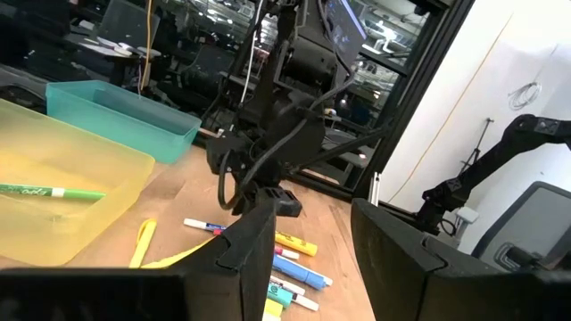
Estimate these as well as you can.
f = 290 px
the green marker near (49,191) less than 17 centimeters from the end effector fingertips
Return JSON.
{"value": false}
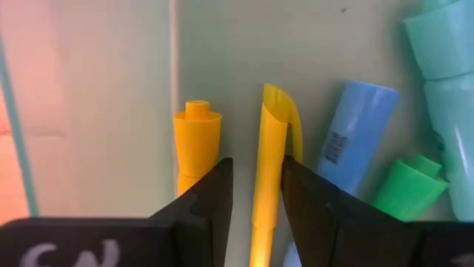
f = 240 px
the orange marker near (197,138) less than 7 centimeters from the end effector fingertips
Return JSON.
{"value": true}
